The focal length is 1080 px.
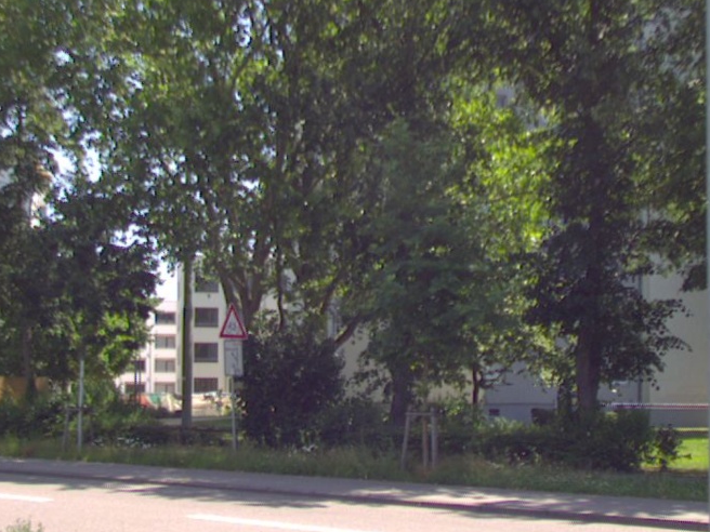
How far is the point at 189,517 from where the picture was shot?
12.6 m

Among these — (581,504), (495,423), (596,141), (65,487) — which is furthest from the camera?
(495,423)

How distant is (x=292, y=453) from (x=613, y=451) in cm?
633

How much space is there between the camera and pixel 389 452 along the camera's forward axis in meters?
19.9

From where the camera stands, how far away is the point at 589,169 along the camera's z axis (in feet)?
71.1

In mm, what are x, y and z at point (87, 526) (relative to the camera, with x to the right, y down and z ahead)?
(-2925, 2771, 11509)

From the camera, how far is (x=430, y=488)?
16636mm

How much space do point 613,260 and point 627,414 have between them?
9.83ft

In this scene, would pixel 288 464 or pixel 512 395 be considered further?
pixel 512 395

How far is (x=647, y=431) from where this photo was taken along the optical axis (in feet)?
69.4

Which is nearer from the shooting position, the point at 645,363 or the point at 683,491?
the point at 683,491

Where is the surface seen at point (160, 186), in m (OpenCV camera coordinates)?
(-4.87, -1.92, 27.24)

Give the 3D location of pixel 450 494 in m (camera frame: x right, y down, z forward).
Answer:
(1.42, 3.27, 15.72)

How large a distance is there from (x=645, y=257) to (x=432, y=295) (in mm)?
9344

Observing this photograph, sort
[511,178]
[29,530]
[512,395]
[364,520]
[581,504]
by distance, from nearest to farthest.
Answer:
[29,530]
[364,520]
[581,504]
[511,178]
[512,395]

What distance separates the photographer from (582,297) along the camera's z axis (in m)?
21.4

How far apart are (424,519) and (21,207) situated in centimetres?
2503

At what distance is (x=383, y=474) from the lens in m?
18.9

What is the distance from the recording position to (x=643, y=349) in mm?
22139

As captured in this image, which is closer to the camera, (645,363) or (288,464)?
(288,464)

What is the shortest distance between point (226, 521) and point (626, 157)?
14.5 meters

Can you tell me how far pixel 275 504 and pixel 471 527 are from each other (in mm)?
3367

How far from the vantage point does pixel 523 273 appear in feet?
72.7
